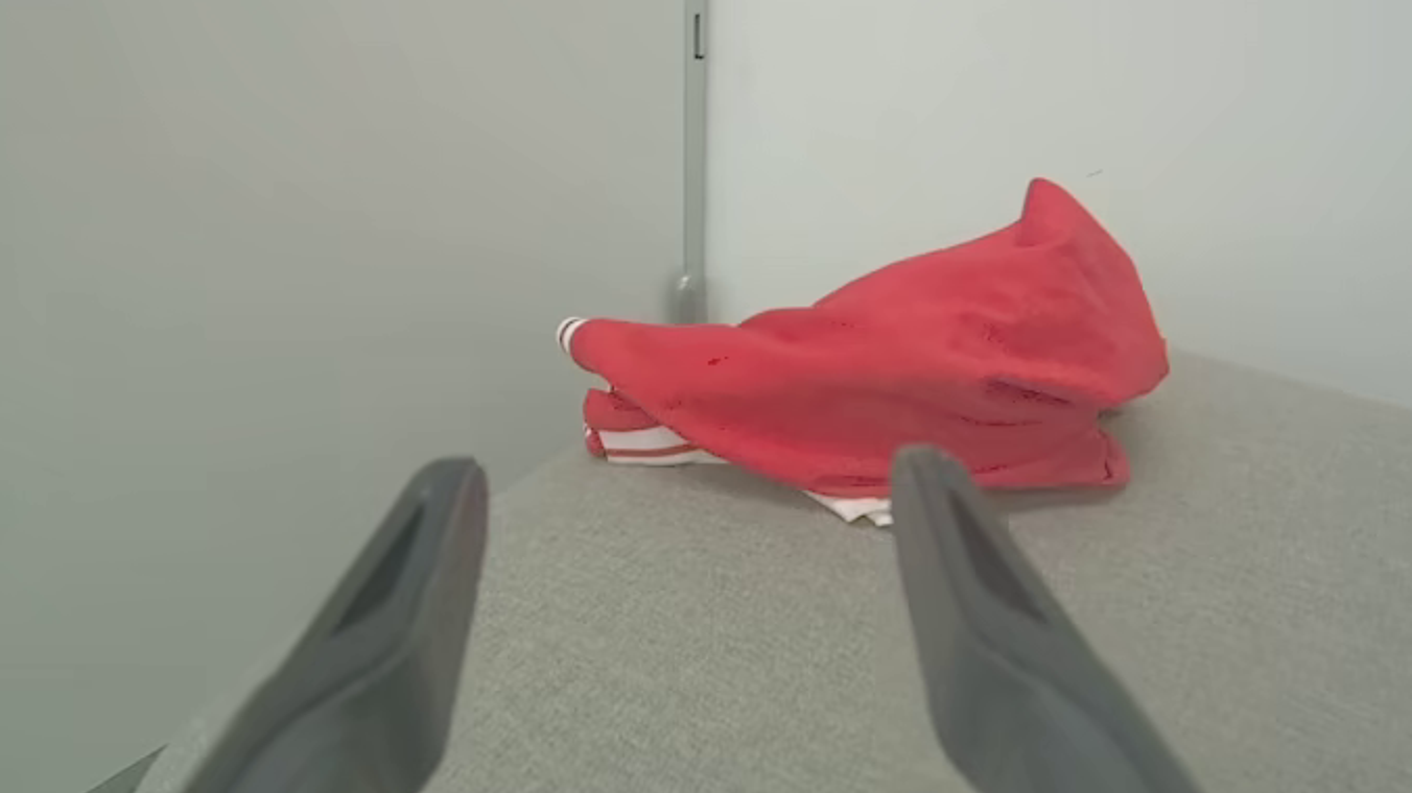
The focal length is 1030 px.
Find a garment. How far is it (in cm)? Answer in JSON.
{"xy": [978, 349], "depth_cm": 35.3}
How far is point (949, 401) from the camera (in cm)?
35.1
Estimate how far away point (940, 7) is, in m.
0.748
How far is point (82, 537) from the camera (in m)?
0.511
